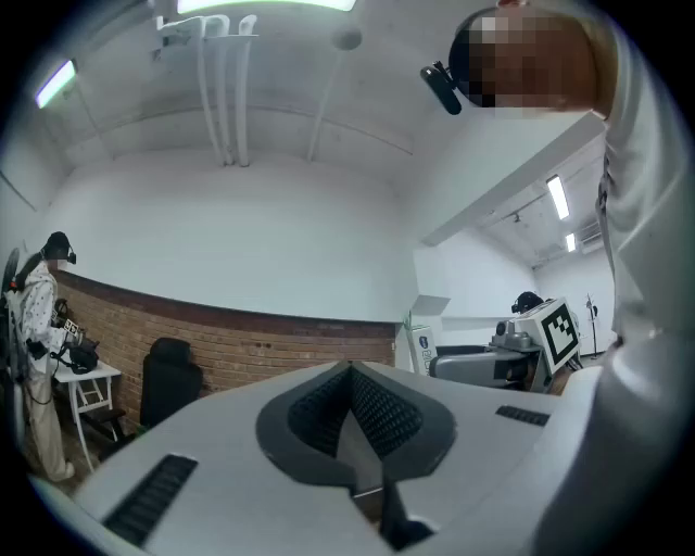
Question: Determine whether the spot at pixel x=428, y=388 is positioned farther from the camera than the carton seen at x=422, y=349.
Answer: no

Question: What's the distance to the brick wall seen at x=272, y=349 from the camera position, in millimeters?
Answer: 1063 millimeters

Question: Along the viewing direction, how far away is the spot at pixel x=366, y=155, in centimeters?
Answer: 161.1 centimeters

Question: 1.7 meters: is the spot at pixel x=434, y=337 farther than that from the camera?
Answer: no

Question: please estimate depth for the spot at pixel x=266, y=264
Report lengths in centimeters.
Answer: 111.6 centimeters

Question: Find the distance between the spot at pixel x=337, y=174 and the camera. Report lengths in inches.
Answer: 66.3 inches

